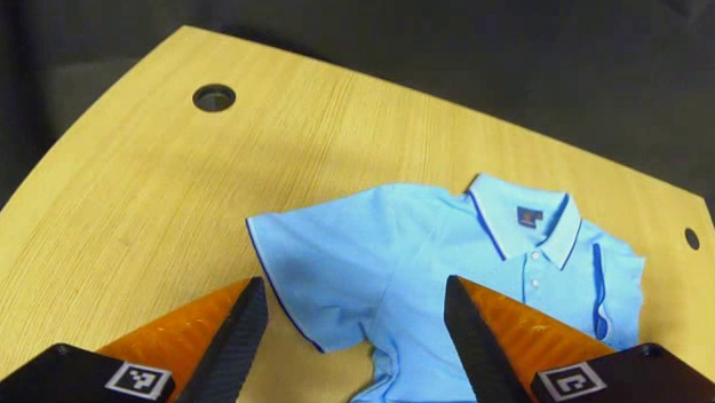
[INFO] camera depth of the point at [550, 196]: 17.9 inches
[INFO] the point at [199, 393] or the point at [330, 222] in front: The point at [199, 393]
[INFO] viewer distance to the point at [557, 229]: 16.4 inches
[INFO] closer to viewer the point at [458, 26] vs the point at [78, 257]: The point at [78, 257]
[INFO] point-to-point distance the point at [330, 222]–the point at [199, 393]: 11.7 inches
